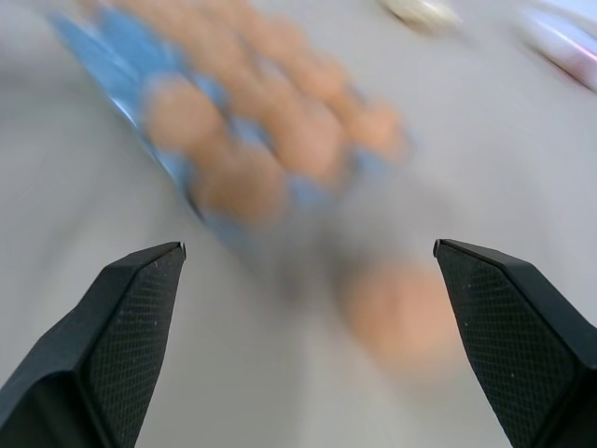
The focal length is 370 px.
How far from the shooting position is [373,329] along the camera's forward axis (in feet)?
0.522

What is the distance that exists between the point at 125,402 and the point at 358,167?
0.604 ft

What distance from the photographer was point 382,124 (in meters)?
0.221

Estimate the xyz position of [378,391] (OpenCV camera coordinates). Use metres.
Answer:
(0.032, 0.065, 0.140)

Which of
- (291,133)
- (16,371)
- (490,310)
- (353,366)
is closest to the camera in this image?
(16,371)

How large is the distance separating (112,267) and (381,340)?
117mm

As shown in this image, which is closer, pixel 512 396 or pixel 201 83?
pixel 512 396

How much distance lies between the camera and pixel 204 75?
0.239 meters

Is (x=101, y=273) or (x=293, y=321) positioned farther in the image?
(x=293, y=321)

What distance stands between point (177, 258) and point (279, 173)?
3.99 inches

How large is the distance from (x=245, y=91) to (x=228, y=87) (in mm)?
16

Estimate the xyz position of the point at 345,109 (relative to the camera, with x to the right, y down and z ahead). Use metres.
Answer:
(0.032, -0.070, 0.229)

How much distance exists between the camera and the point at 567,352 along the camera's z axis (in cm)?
5.7

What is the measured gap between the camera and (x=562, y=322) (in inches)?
2.37

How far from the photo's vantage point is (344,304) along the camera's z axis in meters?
0.167

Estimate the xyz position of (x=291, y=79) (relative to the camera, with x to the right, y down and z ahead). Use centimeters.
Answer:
(-0.2, -9.2, 23.8)

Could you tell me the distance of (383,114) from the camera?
0.224m

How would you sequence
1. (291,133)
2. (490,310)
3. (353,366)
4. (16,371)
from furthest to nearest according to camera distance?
(291,133) > (353,366) > (490,310) > (16,371)

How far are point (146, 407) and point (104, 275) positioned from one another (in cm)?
2.9

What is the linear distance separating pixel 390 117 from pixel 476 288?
16.2cm

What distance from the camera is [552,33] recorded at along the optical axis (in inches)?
16.79

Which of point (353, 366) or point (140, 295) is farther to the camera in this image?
point (353, 366)

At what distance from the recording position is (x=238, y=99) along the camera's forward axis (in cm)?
22.9
